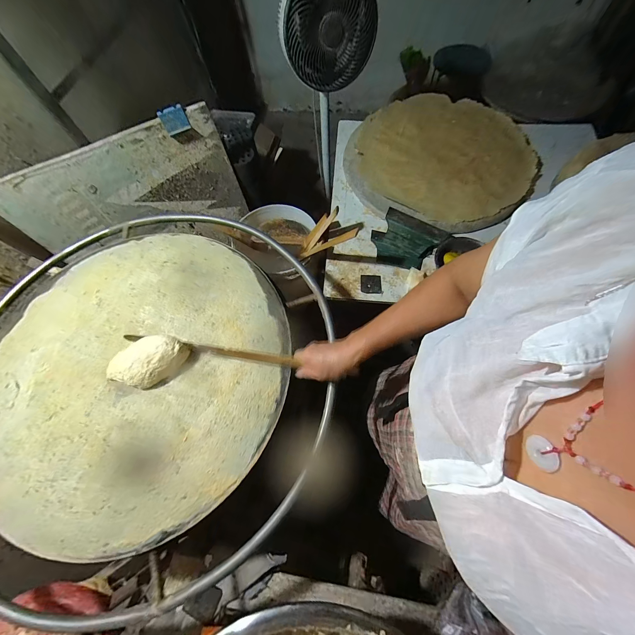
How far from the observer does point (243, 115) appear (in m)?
1.381

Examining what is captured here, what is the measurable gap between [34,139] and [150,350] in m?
0.806

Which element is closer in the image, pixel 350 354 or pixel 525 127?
pixel 350 354

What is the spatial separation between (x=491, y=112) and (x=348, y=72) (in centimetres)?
58.0

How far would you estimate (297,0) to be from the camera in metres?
0.771

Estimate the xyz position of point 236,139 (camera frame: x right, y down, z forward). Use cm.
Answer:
(-28.4, -62.8, 98.1)

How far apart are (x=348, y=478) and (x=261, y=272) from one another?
1.098 meters

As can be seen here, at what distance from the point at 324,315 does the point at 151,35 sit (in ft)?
5.142

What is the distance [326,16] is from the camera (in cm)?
81.9

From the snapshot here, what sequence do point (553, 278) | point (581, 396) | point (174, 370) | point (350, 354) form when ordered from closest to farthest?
point (581, 396)
point (553, 278)
point (350, 354)
point (174, 370)

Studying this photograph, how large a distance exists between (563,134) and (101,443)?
66.94 inches

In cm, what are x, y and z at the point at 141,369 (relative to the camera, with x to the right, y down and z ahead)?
(-32.3, 9.5, 51.1)

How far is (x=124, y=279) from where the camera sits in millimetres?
650

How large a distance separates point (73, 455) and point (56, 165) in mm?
706

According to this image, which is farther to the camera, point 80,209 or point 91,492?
point 80,209

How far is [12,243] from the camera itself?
0.764 m

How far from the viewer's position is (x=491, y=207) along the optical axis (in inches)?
34.63

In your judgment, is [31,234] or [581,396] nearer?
[581,396]

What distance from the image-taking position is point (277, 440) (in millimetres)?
1324

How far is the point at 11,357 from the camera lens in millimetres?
576

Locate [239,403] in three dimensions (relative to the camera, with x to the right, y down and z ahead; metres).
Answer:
(-0.148, 0.163, 0.528)

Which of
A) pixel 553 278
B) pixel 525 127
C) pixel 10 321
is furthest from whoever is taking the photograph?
pixel 525 127

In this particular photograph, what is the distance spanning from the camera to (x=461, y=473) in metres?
0.242
